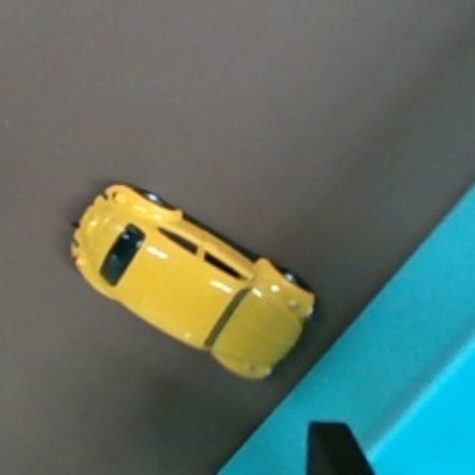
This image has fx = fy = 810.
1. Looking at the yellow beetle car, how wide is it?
4.4 centimeters
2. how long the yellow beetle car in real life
10.3 centimeters
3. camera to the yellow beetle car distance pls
32.1 centimeters
